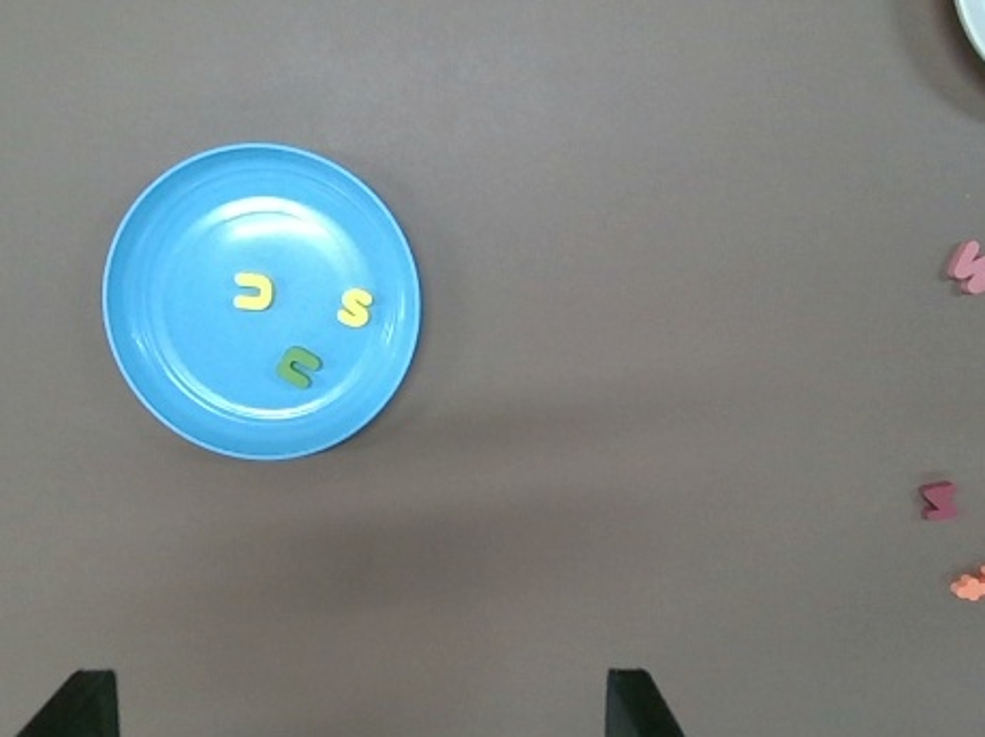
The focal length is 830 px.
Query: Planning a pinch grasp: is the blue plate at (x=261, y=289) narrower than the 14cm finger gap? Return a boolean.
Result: false
